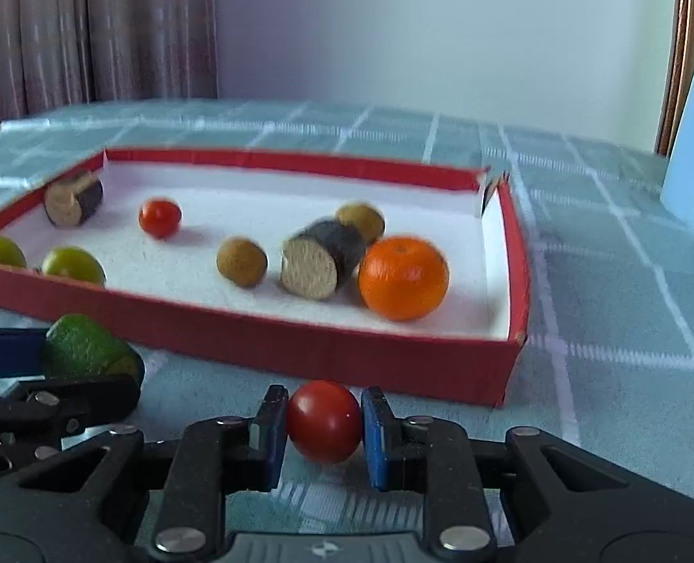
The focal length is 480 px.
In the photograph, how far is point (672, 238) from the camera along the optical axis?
0.34m

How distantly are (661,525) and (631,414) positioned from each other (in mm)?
153

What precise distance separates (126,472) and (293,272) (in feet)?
0.57

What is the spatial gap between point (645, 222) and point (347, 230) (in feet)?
0.95

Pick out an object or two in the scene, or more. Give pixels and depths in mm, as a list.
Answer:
- tray (264,333): 184 mm
- red cherry tomato (324,421): 128 mm
- checked teal cloth (652,343): 223 mm

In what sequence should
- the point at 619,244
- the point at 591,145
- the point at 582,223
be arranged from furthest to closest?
the point at 591,145
the point at 582,223
the point at 619,244

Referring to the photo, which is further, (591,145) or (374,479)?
(591,145)

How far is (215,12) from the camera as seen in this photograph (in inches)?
49.06

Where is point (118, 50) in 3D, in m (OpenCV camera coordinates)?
(-0.553, -0.567, 0.988)

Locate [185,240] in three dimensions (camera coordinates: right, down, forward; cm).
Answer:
(-10.2, -2.6, 29.5)

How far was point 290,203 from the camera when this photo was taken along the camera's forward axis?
1.122ft

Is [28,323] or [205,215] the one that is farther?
[205,215]

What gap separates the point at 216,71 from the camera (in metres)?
1.35

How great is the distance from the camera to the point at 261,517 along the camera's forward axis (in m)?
0.14

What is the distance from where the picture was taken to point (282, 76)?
4.139ft

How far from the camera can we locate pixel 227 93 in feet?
4.50

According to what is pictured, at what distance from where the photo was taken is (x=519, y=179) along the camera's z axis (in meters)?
0.42

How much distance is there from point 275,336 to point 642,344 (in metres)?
0.19
